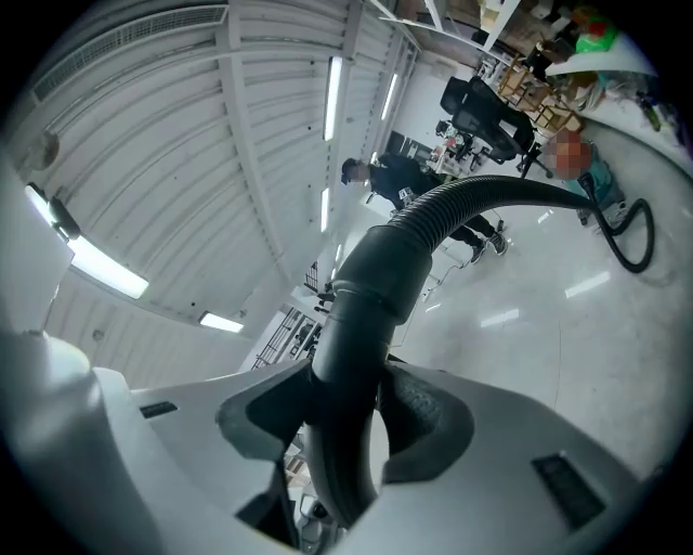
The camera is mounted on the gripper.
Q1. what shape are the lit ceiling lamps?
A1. They're long, narrow rectangles.

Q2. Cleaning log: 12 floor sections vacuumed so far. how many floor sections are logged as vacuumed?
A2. 12 floor sections

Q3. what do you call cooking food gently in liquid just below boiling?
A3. simmering

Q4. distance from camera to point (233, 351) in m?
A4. 3.3 m

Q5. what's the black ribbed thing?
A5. a flexible hose

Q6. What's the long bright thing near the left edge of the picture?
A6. It's a ceiling light that's switched on.

